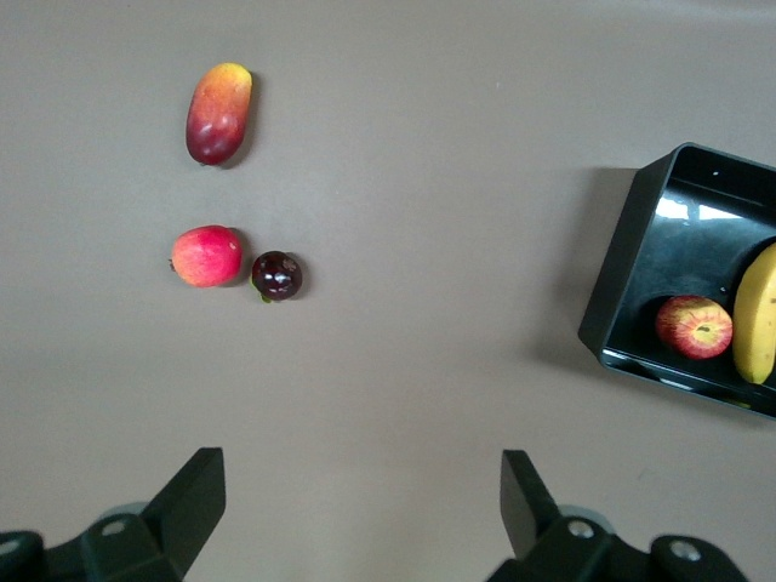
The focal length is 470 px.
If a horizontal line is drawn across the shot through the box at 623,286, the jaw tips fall below it.
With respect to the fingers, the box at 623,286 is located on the right.
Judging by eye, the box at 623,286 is 0.491m from the camera.
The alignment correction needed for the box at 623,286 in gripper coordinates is 0.253m to the right and 0.043m up.
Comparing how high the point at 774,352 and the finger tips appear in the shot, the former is higher.
